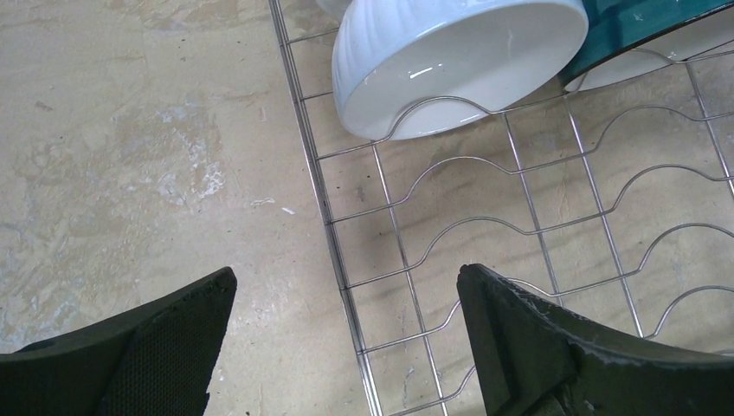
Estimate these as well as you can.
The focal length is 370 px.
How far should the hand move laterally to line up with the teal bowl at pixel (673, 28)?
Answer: 5.6 in right, roughly.
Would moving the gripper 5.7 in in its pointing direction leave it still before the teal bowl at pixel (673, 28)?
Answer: No
